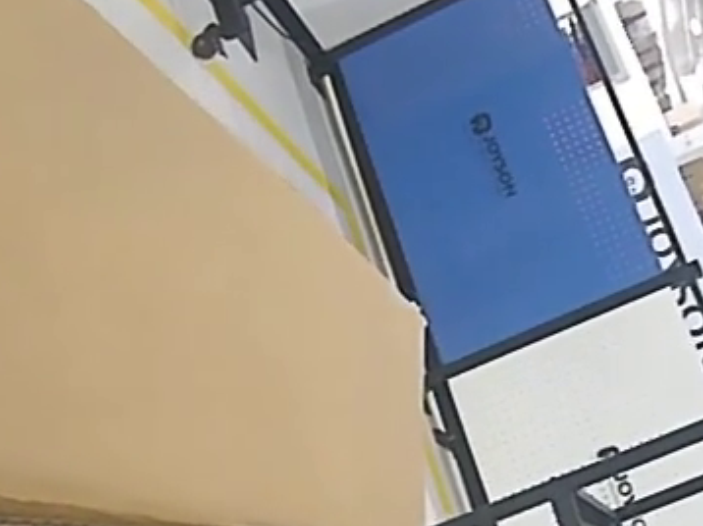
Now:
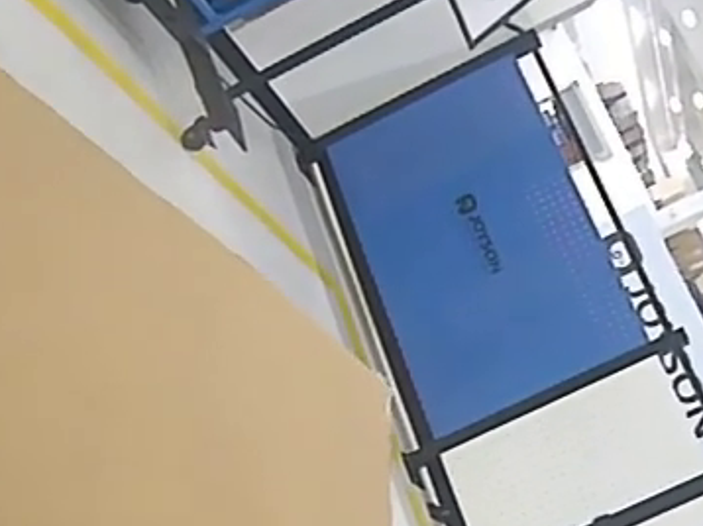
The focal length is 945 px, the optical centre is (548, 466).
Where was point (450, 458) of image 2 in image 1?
[457, 384]
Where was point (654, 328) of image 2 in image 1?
[667, 258]
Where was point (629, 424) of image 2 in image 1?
[638, 356]
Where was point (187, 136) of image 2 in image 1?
[197, 43]
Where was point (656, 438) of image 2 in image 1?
[665, 371]
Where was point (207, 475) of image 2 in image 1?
[249, 409]
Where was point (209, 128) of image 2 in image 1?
[219, 36]
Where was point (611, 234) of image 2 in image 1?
[627, 159]
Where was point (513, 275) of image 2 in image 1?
[525, 200]
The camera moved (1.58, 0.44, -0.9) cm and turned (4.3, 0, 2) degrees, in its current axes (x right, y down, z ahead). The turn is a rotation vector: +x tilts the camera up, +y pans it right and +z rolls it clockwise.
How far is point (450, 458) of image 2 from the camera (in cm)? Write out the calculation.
Same point in image 1: (457, 384)
Lens distortion: small
Without the rotation = (457, 384) rotated by (-4.3, 0, -2) degrees = (456, 458)
Shift in x = 456 - 450 = 6 px, too small to triangulate
Depth: about 342.6 cm
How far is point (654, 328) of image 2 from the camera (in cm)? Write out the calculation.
Same point in image 1: (667, 258)
Lens distortion: small
Without the rotation = (667, 258) rotated by (-4.3, 0, -2) degrees = (659, 327)
Shift in x = 659 - 654 = 5 px, too small to triangulate
Depth: about 336.6 cm
